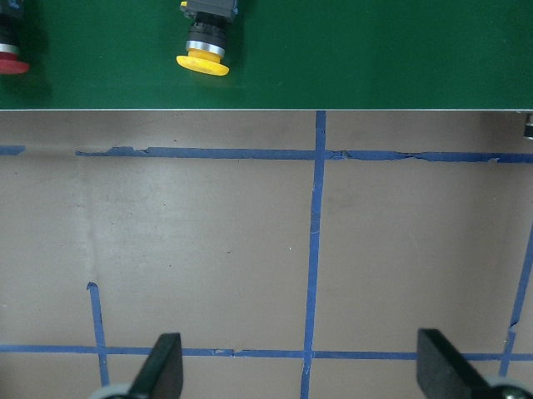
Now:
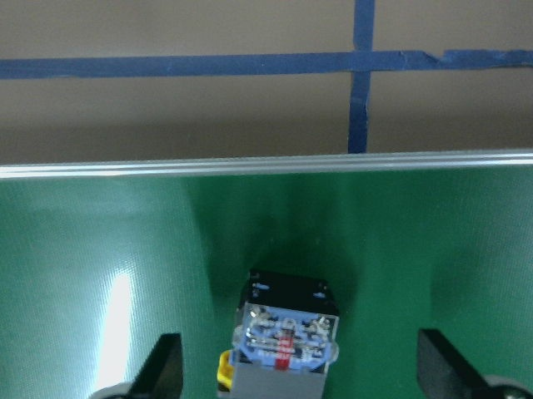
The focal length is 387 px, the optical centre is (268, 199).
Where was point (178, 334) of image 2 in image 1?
on the gripper
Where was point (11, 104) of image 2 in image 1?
out of view
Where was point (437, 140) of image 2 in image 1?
out of view
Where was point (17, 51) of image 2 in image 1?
out of view
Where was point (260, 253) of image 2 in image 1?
out of view
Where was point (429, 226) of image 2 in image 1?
out of view
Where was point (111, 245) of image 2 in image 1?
out of view
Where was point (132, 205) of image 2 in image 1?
out of view
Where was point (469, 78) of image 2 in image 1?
out of view
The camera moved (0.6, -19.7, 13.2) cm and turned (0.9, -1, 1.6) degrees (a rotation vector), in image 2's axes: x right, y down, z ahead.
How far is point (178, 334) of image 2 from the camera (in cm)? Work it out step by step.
Same point in image 1: it moves with the camera, so can't triangulate
Depth by eye ≈ 14.3 cm
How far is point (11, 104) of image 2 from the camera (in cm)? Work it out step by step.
Same point in image 1: out of view, so can't triangulate
Depth by eye ≈ 21.0 cm
